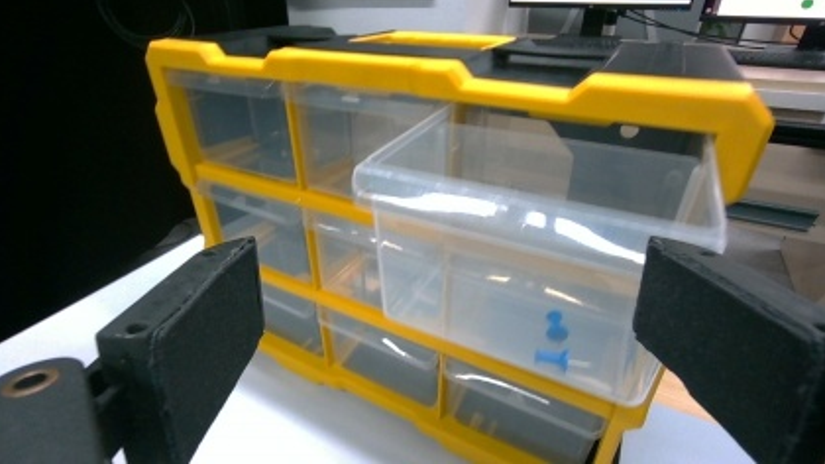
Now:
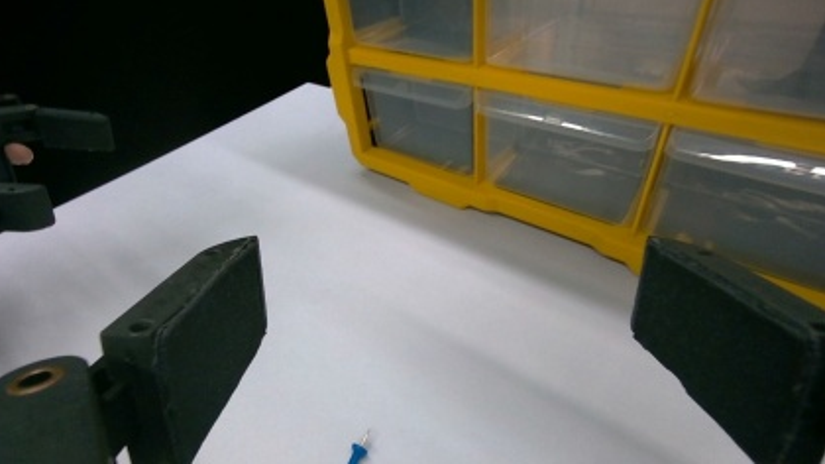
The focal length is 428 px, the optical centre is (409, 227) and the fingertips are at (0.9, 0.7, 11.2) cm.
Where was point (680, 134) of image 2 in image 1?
[450, 361]
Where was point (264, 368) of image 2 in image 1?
out of view
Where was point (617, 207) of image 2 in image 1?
[428, 393]
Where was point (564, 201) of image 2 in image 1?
[392, 386]
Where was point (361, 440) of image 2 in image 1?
out of view
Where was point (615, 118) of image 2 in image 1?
[411, 344]
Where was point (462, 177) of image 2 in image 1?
[317, 358]
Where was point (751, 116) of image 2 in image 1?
[485, 360]
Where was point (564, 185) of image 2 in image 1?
[390, 374]
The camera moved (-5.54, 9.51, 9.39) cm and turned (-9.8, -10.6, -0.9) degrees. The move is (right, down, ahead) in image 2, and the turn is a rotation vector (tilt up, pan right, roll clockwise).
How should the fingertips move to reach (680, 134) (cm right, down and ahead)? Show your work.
Same point in image 1: (450, 361)
Lens distortion: small
Corrected for the turn = (450, 361) rotated by (9.8, 10.6, 0.9) degrees = (528, 288)
Parallax in y = 288 − 134 = 154 px
Pixels from centre = 288 − 227 = 61 px
Depth = (focal length × move down − pixels from centre × move ahead) ÷ parallax = (428 × 9.51 − 61 × 9.39) ÷ 154 = (4070.28 − 572.79) ÷ 154 = 3497.49 ÷ 154 = 22.7 cm
Right of the camera = (x − centre x) × depth ÷ focal length = (680 − 409) × 22.7 ÷ 428 = 14.4 cm
Down from the camera = (y − centre y) × depth ÷ focal length = (134 − 227) × 22.7 ÷ 428 = -4.9 cm
From the fingertips = (right, down, depth) − fingertips = (14.4, -4.9, 22.7) − (0.9, 0.7, 11.2) = (13.5, -5.6, 11.5) cm
Would the fingertips close on that exact spot? no
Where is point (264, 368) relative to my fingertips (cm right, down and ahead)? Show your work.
Same point in image 1: out of view, so can't triangulate
Depth by eye ≈ 26.3 cm
Right of the camera = (x − centre x) × depth ÷ focal length = (264 − 409) × 26.3 ÷ 428 = -8.9 cm
Down from the camera = (y − centre y) × depth ÷ focal length = (368 − 227) × 26.3 ÷ 428 = 8.7 cm
From the fingertips = (right, down, depth) − fingertips = (-8.9, 8.7, 26.3) − (0.9, 0.7, 11.2) = (-9.8, 8.0, 15.1) cm
Would the fingertips close on that exact spot? no
